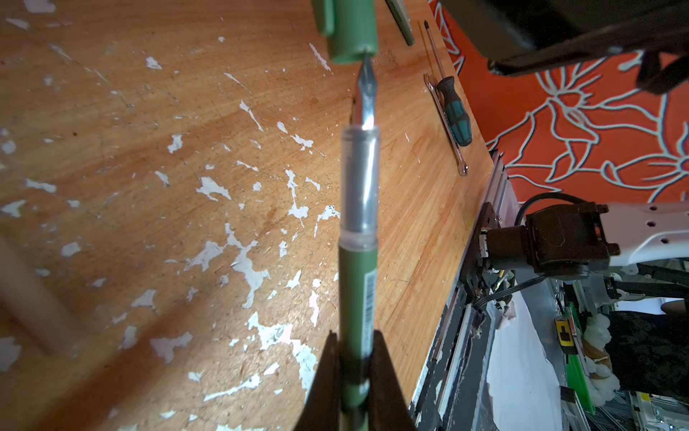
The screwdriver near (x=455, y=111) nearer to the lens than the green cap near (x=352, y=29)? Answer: No.
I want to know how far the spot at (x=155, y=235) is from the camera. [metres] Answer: Approximately 0.125 metres.
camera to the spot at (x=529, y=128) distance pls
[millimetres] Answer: Approximately 555 millimetres.
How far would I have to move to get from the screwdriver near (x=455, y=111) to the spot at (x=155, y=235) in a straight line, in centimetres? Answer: Approximately 41.4 centimetres.
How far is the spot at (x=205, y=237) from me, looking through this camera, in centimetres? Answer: Approximately 14.0 centimetres.
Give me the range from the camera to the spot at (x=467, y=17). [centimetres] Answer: Approximately 7.7 centimetres.
